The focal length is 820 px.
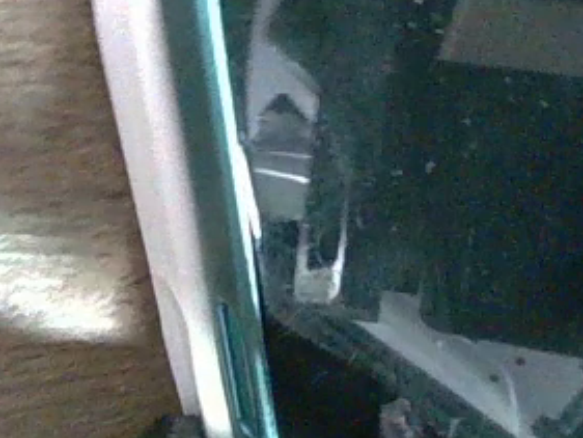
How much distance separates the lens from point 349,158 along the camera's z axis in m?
0.080

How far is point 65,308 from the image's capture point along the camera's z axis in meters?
0.084

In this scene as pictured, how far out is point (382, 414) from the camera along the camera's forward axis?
94 millimetres

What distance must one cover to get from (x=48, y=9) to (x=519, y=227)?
0.193 feet

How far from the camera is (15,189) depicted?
0.249ft

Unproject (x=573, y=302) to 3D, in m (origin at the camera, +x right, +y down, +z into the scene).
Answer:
(0.037, 0.011, 0.109)

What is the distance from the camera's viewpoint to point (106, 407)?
0.091m

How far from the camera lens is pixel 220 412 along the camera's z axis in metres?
0.087

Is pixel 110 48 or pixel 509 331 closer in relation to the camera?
pixel 110 48

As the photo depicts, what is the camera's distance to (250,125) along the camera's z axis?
7.3cm

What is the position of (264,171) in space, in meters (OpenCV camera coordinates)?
(-0.003, -0.004, 0.075)

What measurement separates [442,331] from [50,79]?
0.171ft

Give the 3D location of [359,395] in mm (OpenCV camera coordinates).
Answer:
(8, 19, 92)

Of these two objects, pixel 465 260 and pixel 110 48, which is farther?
pixel 465 260

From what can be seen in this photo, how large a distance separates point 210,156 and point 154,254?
17 millimetres

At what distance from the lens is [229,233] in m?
0.076

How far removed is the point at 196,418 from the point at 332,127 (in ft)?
0.123

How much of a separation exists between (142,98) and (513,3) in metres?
0.041

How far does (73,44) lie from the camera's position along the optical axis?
0.075 metres

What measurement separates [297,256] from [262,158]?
0.011 metres

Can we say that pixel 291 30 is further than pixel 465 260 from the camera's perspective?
No
